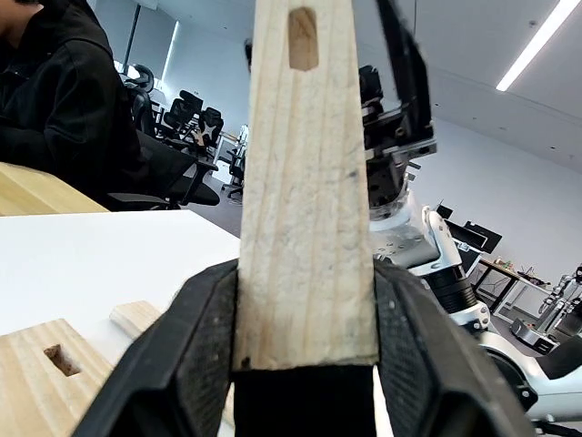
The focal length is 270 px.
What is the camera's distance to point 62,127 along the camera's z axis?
70.6cm

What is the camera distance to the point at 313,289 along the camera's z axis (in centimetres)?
8.0

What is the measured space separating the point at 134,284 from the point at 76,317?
3.52 inches

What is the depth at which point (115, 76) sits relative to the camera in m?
0.784

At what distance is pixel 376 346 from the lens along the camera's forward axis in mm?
76

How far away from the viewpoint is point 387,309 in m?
0.071

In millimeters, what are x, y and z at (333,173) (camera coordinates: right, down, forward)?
(11, -21, 86)

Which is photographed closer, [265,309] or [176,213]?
[265,309]

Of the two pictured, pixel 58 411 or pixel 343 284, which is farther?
pixel 58 411

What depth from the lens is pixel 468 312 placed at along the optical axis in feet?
0.886

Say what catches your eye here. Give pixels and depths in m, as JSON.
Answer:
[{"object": "leg", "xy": [305, 200], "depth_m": 0.085}]

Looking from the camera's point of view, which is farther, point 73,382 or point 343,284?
point 73,382

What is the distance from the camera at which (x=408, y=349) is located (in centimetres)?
6.0

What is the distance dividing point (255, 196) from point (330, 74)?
0.164 ft

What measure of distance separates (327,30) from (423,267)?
0.235 metres

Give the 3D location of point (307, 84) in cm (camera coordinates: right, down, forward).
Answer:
(0.3, -5.3, 9.4)

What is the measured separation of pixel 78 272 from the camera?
0.363 m

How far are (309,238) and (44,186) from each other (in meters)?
0.734
